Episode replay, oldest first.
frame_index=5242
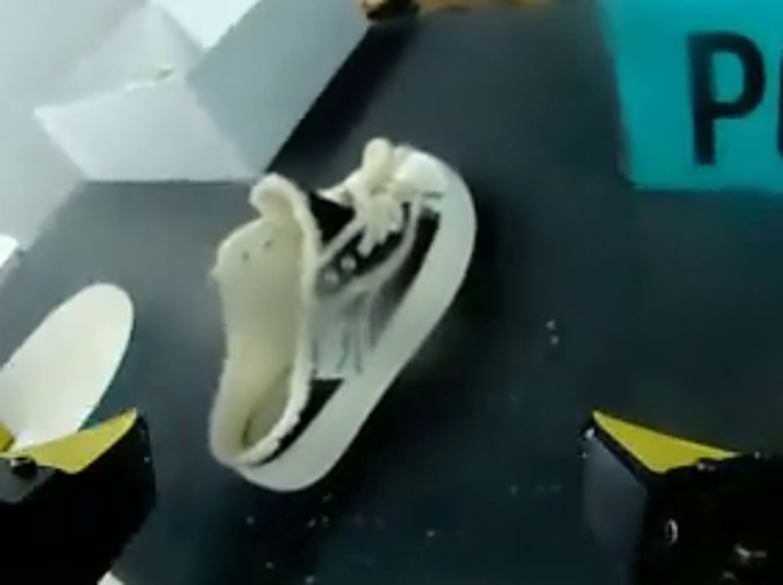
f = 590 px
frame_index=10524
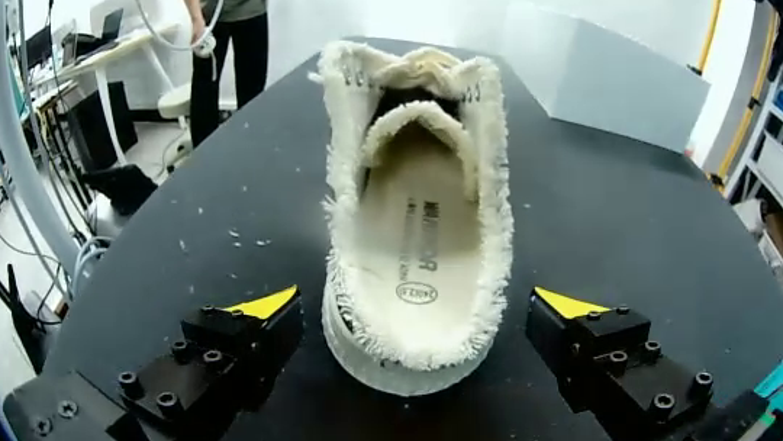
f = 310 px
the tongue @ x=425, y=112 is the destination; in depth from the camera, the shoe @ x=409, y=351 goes farther
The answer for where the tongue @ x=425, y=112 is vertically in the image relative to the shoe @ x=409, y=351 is up.
